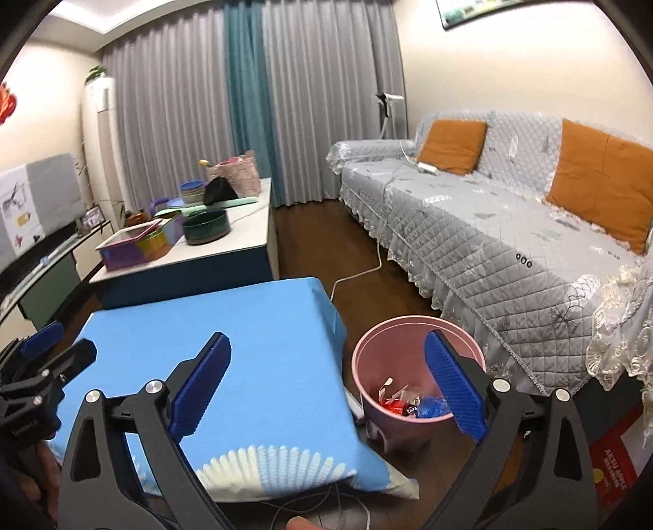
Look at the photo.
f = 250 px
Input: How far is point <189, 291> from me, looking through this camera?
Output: 57.8 centimeters.
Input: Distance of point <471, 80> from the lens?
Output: 110.0 centimeters.
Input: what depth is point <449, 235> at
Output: 67.2 centimeters.
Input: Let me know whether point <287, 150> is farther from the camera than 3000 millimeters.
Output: No.
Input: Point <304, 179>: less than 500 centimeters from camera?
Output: Yes.
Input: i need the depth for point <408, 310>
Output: 92.6 centimeters.
